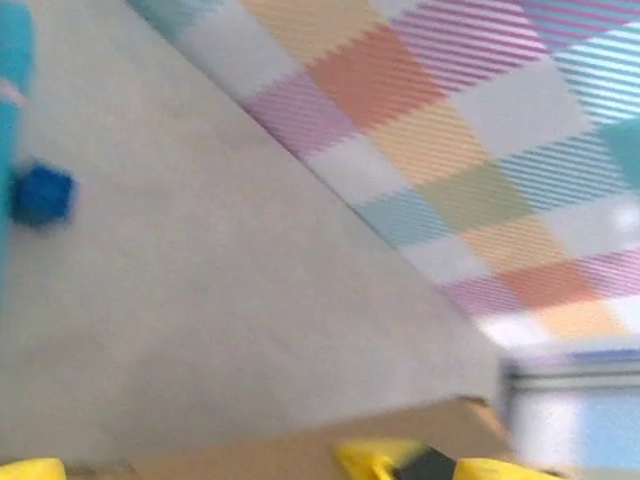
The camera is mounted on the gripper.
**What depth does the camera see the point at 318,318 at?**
Around 60.8 centimeters

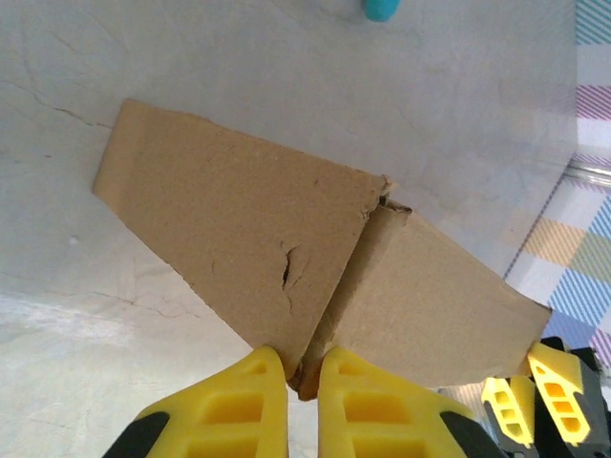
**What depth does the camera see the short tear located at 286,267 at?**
Around 9.6 centimeters

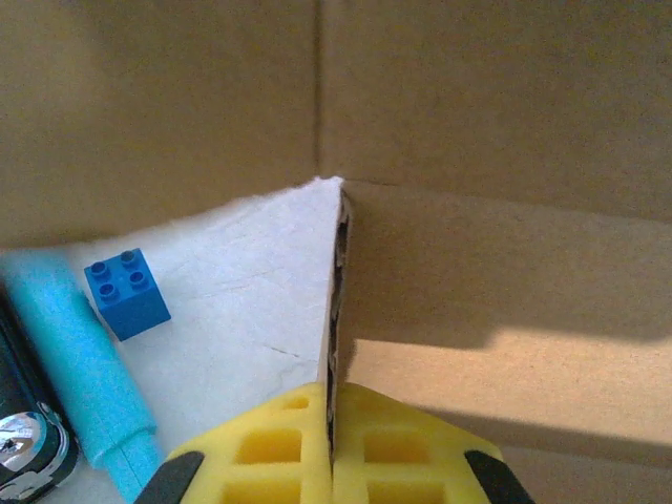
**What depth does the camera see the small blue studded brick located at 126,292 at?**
Around 22.5 centimeters

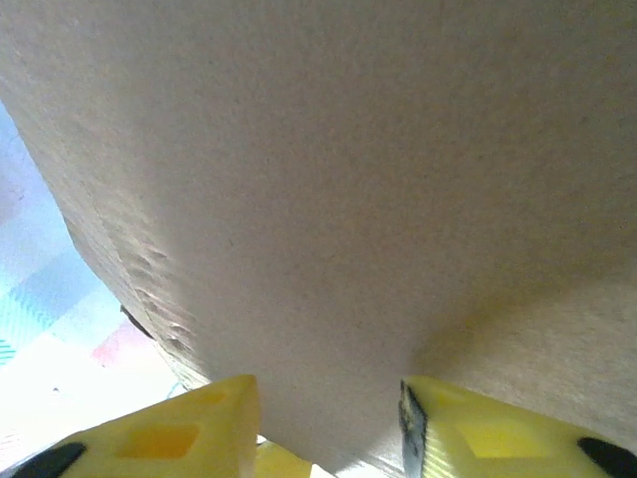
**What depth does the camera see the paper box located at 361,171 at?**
Around 7.5 centimeters

